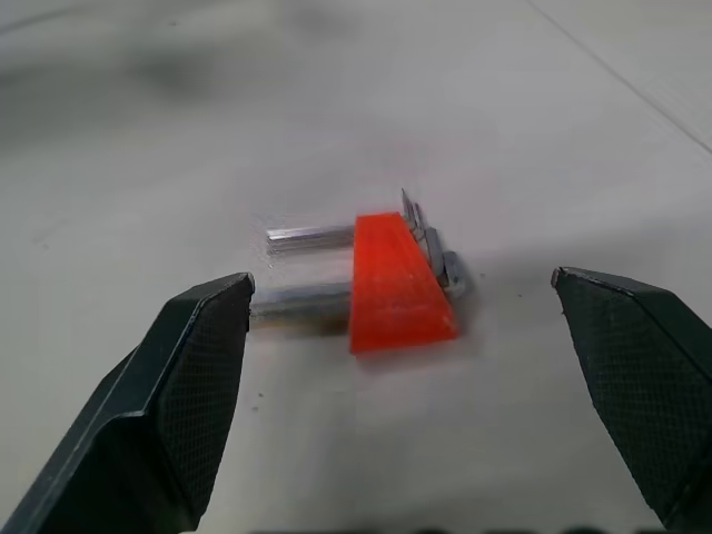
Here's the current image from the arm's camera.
The camera is separated from pixel x=263, y=414 by 10 cm.
The camera is separated from pixel x=330, y=428 by 10 cm.
The camera is separated from pixel x=230, y=348 by 8 cm.
The camera is separated from pixel x=673, y=409 by 6 cm.
The camera is separated from pixel x=306, y=476 by 10 cm.
